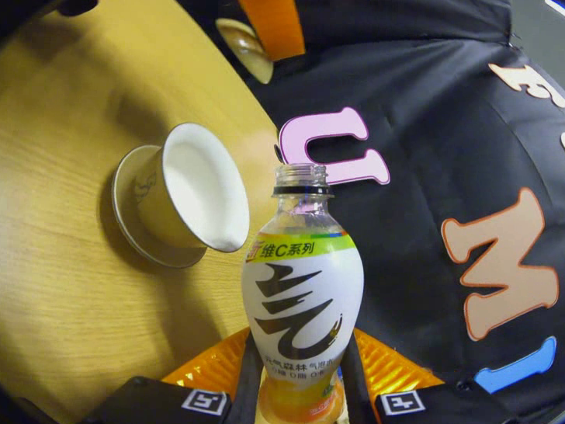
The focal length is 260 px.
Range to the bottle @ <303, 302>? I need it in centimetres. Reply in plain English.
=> Measured from the camera, the bottle @ <303, 302> is 9.3 centimetres away.
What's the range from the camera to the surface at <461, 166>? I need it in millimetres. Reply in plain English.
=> The depth of the surface at <461, 166> is 588 millimetres.
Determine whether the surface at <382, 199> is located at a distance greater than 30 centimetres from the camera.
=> yes
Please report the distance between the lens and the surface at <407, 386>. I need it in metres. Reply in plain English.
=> The surface at <407, 386> has a depth from the camera of 0.067 metres.
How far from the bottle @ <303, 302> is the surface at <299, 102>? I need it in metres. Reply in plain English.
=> The straight-line distance between the surface at <299, 102> and the bottle @ <303, 302> is 0.854 metres.
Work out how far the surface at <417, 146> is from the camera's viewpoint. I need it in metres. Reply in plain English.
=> The surface at <417, 146> has a depth from the camera of 0.675 metres.
